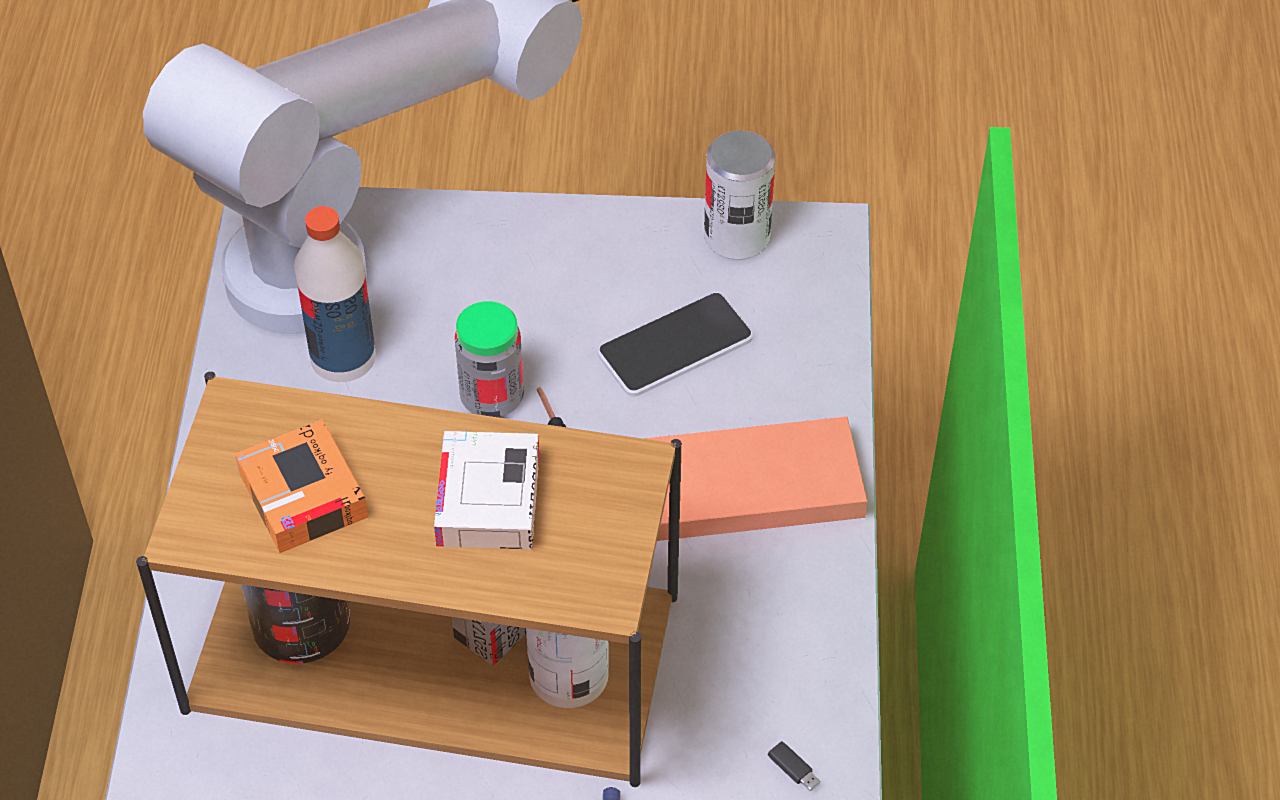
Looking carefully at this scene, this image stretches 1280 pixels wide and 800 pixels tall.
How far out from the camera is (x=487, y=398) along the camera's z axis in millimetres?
2232

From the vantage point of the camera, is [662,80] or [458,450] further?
[662,80]

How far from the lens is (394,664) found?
2.085 meters

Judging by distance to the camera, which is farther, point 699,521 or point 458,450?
point 699,521

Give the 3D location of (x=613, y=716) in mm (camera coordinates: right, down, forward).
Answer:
(-23, 270, 2054)

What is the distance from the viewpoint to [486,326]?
7.184 feet

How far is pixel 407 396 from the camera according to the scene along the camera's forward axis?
2278mm

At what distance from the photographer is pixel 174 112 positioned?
2.104 meters

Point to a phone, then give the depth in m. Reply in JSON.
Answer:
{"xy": [674, 344], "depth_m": 2.306}

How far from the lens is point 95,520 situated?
3.017 metres

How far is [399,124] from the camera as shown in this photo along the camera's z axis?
11.269 feet

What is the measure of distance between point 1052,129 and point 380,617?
165.3 cm

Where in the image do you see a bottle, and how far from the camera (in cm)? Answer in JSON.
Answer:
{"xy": [334, 300], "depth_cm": 219.3}

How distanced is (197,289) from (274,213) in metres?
1.091

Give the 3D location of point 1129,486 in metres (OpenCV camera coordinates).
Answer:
(0.620, 0.110, 3.052)

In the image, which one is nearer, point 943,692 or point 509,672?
point 509,672

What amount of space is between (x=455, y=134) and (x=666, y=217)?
41.93 inches

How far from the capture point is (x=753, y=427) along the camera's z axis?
87.49 inches

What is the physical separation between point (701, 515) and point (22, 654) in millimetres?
936
